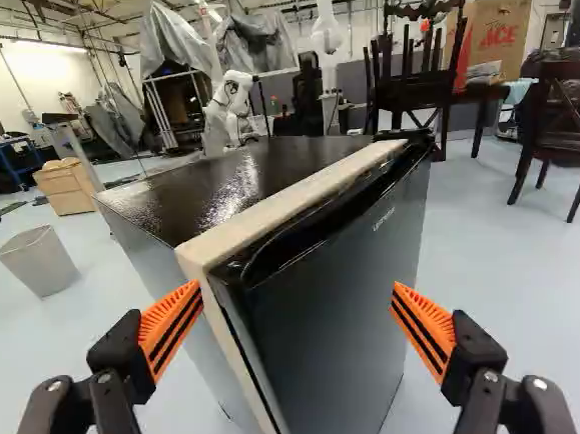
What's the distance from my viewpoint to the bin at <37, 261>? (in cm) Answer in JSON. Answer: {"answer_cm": 144}
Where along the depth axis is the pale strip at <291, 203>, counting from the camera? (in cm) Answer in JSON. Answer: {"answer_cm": 26}
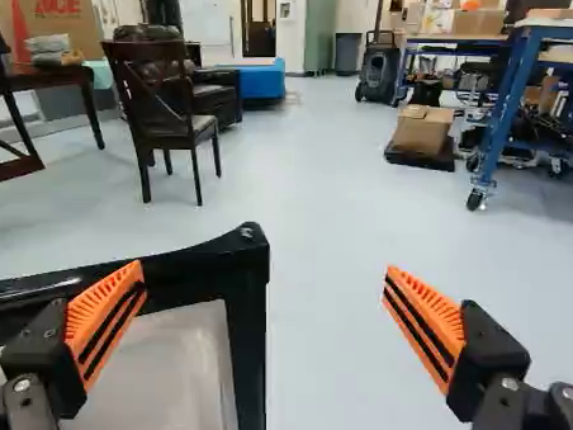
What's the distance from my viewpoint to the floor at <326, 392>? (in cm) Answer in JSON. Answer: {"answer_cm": 93}
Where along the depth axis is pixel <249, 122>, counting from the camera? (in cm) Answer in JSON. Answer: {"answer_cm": 351}
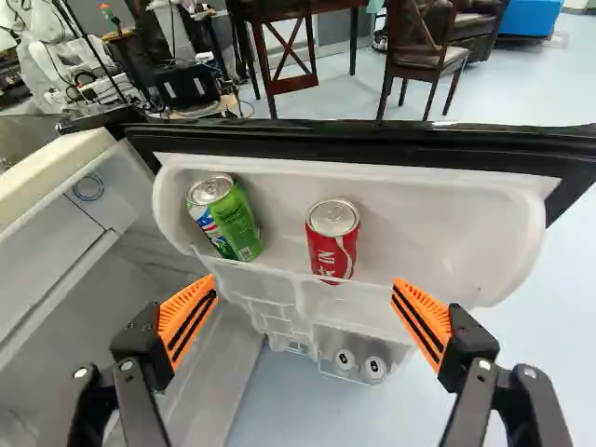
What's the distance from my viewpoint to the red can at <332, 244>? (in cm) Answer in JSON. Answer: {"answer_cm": 22}
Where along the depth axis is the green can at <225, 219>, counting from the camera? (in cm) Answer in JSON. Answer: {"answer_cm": 25}
